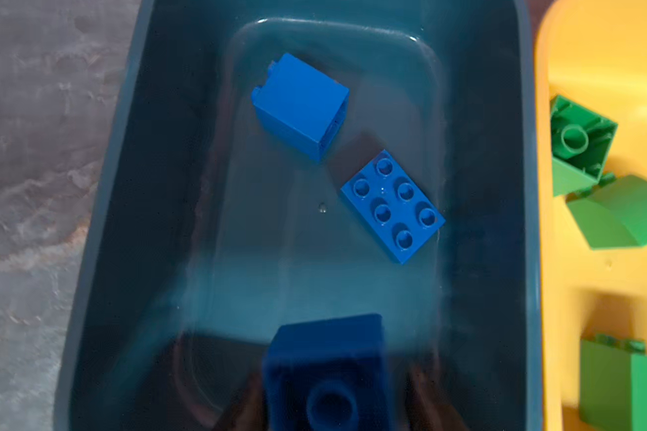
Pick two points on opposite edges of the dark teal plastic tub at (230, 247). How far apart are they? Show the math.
Actual size ~ 16.5 cm
Edges: (98, 195), (535, 194)
Size in pixels = sqrt((535 - 98)**2 + (195 - 194)**2) = 437 px
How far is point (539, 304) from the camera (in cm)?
12.3
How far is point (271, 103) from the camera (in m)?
0.17
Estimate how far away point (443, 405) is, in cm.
7.6
